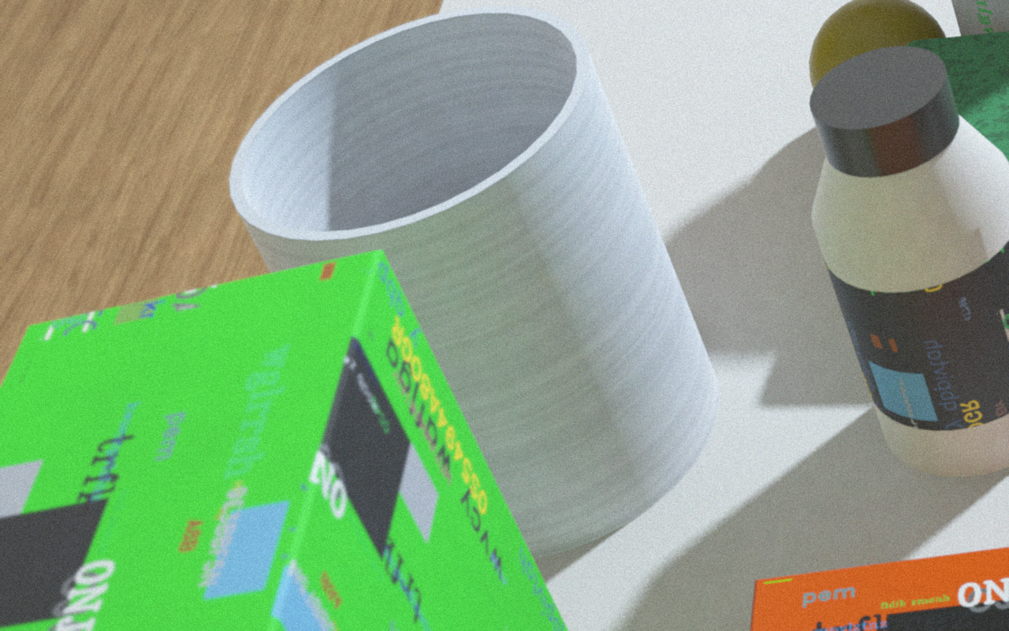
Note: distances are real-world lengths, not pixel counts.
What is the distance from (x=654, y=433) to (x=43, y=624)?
25.8cm

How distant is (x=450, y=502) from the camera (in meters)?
0.346

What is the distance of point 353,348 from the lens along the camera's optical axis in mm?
321

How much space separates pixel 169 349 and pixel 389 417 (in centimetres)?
3.7

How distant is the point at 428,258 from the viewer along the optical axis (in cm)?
48.7

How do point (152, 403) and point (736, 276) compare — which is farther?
point (736, 276)

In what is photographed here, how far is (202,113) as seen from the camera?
2436mm

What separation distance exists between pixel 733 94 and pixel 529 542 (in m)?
0.194

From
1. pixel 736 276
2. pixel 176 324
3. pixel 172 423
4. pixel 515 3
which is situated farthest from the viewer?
pixel 515 3

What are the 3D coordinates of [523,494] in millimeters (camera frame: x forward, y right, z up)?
(529, 5, -43)

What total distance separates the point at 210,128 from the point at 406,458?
210.5cm

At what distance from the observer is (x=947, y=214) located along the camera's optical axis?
1.542 ft

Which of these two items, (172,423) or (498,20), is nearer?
(172,423)

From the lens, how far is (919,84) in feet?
1.533

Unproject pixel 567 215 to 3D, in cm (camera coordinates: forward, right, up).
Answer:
(49.7, 1.4, 2.3)

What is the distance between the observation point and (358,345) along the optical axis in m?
0.323

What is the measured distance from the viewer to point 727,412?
0.558 m
